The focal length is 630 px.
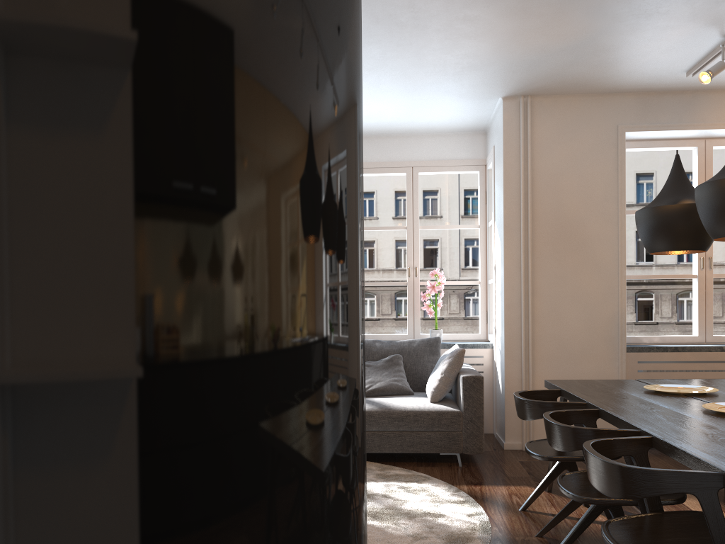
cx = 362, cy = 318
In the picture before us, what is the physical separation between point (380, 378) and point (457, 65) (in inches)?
94.0

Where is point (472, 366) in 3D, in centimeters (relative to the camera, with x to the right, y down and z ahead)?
(99, 43, 562)

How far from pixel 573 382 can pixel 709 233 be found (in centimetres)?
133

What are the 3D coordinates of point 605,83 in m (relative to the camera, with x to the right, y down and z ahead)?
(1.81, -1.75, 4.67)

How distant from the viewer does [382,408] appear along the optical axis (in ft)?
14.8

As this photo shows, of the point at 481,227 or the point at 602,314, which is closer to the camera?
the point at 602,314

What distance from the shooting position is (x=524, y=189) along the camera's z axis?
495 cm

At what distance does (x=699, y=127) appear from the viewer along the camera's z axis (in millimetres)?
4840

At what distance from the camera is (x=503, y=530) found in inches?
125

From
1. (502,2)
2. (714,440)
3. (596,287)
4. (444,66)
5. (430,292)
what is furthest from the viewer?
(430,292)

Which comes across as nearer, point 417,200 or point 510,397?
point 510,397

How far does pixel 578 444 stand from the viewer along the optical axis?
94.7 inches

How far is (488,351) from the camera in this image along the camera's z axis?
5613mm

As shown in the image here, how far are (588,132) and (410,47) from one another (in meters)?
1.75

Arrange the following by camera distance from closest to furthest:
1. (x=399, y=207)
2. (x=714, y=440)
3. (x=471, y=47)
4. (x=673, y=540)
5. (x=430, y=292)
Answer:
1. (x=673, y=540)
2. (x=714, y=440)
3. (x=471, y=47)
4. (x=430, y=292)
5. (x=399, y=207)

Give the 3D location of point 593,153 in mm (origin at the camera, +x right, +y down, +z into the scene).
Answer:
(1812, -1299, 4908)

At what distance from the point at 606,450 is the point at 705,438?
0.33m

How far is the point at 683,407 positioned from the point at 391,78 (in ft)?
9.83

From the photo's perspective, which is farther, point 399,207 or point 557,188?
point 399,207

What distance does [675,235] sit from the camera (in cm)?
315

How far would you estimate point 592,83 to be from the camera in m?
4.66

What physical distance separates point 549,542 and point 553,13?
2.85m

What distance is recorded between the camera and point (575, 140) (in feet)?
16.1
